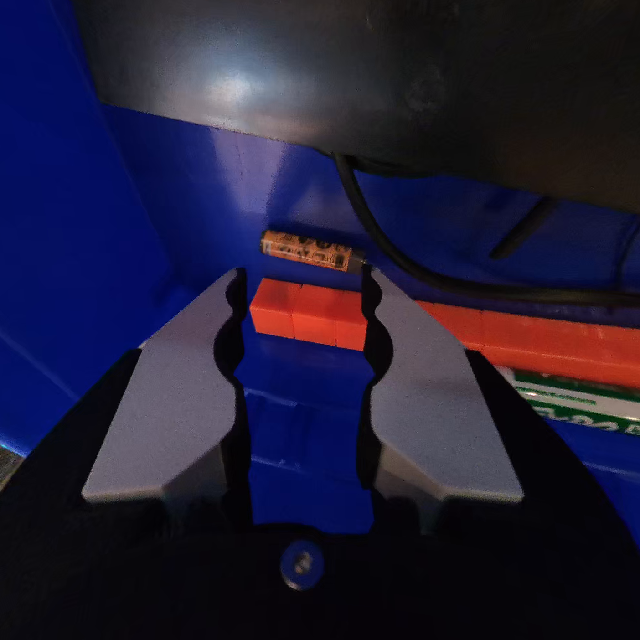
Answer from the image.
[request] For this image, determine the depth of the surface at (x=443, y=508). Roughly is fine.
[reply] 6 cm or so.
[request] Work out how far the surface at (x=308, y=205) is from the camera's viewpoint. Roughly is fine.
[reply] Maybe 14 cm.
[request] I'm trying to figure out if the surface at (x=141, y=200) or the surface at (x=515, y=589) is closer to the camera. Which?
[reply] The surface at (x=515, y=589) is nearer.
[request] What distance is the surface at (x=449, y=198) from the camera at? Roughly is fine.
[reply] 13 cm or so.
